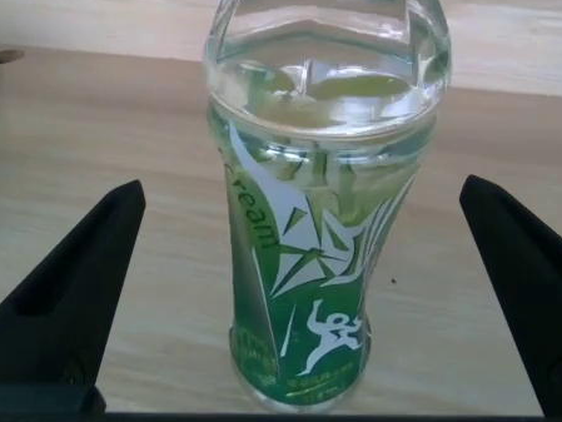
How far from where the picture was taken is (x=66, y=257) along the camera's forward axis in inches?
3.47

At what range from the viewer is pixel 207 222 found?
11.86 inches

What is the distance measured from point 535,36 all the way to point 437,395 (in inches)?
14.19

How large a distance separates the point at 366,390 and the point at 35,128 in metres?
0.39

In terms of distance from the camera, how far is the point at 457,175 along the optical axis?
334 millimetres

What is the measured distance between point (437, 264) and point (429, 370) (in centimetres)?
7.3

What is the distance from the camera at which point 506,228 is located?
0.10m

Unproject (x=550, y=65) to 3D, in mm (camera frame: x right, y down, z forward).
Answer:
(270, -146, 408)

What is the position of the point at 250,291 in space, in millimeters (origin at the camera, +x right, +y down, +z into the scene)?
(-11, 29, 146)

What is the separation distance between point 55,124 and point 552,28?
1.616 ft

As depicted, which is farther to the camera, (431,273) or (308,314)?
(431,273)

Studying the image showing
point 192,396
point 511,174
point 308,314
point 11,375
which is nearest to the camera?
point 11,375

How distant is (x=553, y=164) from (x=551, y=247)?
1.005ft

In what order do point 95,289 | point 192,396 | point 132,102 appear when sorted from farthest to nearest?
point 132,102
point 192,396
point 95,289

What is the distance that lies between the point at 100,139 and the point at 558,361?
1.274 feet

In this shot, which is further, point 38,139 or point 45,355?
point 38,139

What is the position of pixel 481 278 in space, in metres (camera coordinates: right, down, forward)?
(0.129, 0.043, 0.263)

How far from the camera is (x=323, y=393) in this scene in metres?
0.18

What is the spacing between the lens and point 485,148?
0.36 meters

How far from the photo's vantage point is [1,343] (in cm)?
6.8

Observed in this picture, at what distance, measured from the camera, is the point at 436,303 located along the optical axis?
0.823 ft

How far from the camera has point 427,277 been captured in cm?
26.5
